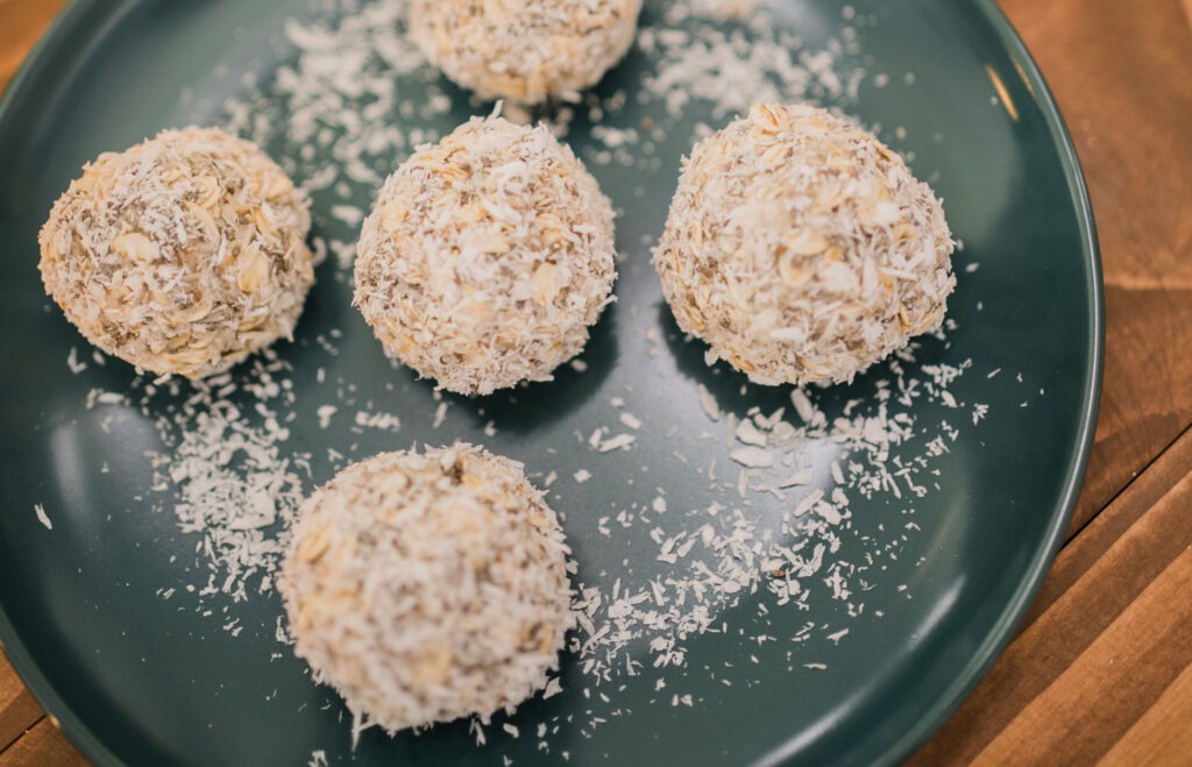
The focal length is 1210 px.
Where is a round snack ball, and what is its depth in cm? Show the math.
Location: (428, 586)
Endpoints: (278, 586), (568, 586)
Apparent size = 568 - 278 = 290 px
True size: about 4.1 cm
Depth = focal length * true size / apparent size = 1210 * 4.1 / 290 = 17.1 cm
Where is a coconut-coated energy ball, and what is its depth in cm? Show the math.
Location: (803, 247)
Endpoints: (673, 201), (944, 299)
Apparent size = sqrt((944 - 673)^2 + (299 - 201)^2) = 288 px
True size: about 4.3 cm
Depth = focal length * true size / apparent size = 1210 * 4.3 / 288 = 18.1 cm
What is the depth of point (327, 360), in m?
0.21
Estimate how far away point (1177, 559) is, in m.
0.20
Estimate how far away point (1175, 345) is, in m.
0.21
